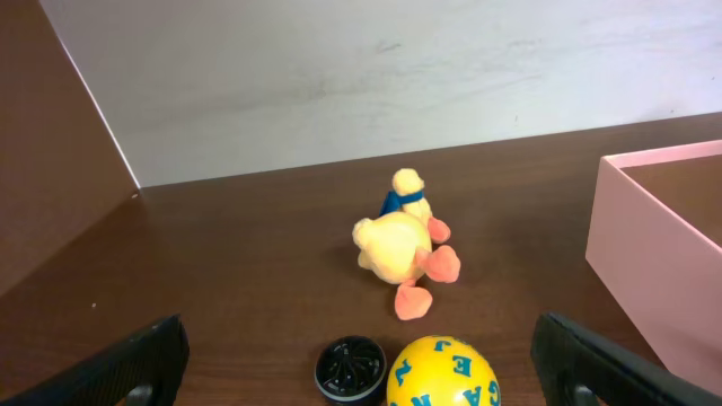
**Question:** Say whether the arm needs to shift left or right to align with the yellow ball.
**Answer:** right

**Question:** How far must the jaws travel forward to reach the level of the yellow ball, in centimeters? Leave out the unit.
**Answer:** 7.3

